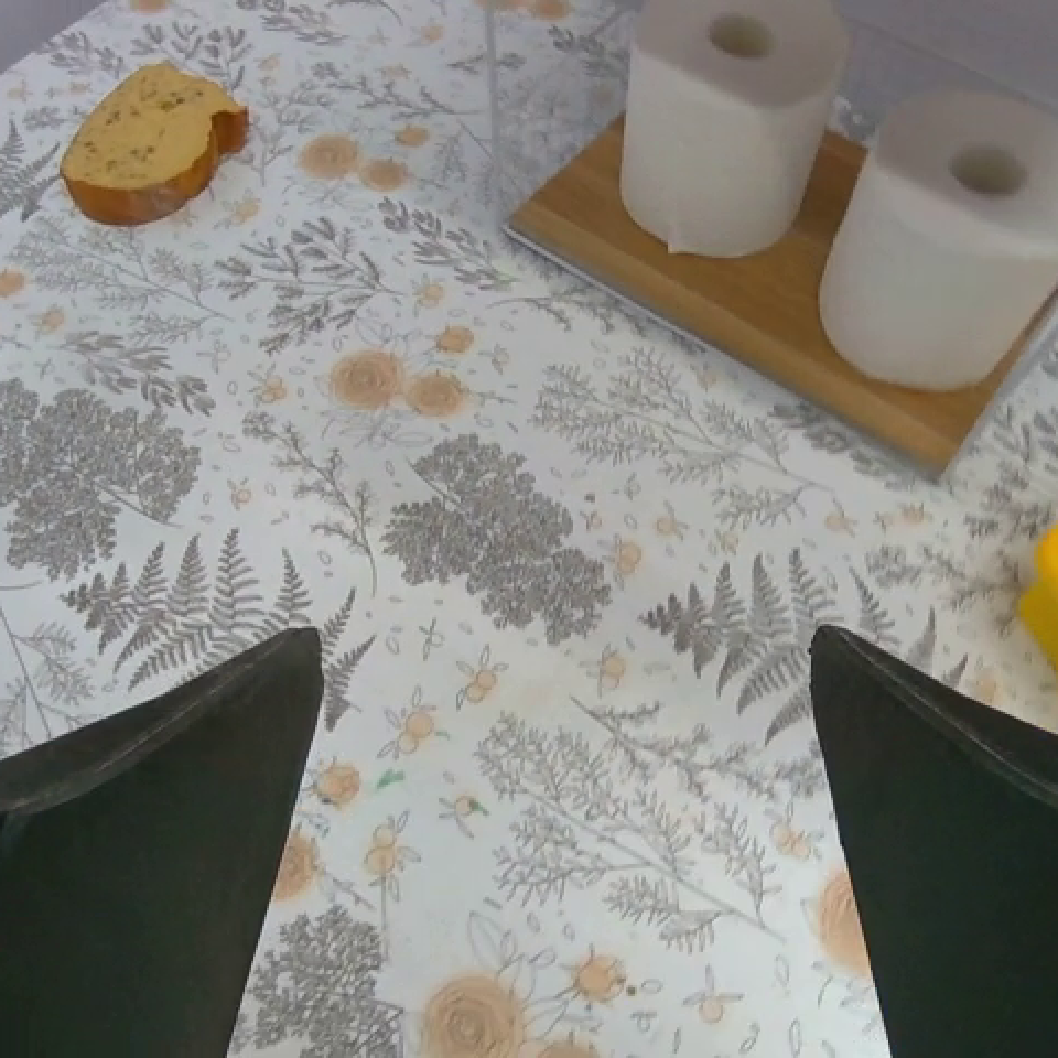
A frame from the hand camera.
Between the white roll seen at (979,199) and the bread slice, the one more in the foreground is the white roll.
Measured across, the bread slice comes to 5 inches.
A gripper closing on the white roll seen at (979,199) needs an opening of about 4 inches.
